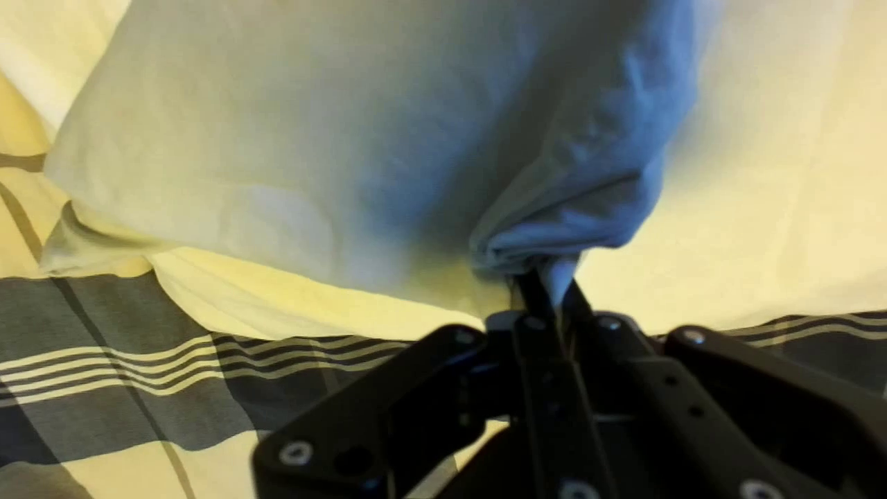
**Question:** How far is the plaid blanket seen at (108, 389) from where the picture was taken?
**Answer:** The depth is 37.2 cm.

